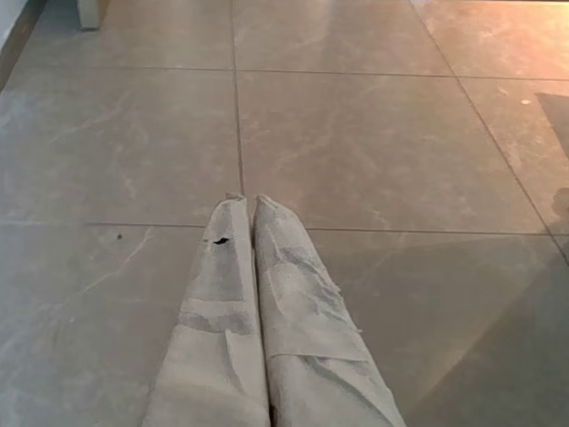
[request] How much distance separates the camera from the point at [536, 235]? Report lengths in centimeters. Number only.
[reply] 118.1
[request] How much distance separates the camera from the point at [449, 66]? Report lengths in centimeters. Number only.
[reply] 167.6
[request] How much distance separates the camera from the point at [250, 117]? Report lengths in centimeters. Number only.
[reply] 137.3
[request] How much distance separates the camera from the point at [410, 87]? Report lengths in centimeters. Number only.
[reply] 156.3
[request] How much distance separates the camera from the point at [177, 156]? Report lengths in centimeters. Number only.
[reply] 122.3
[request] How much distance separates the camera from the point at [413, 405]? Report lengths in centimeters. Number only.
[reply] 85.1
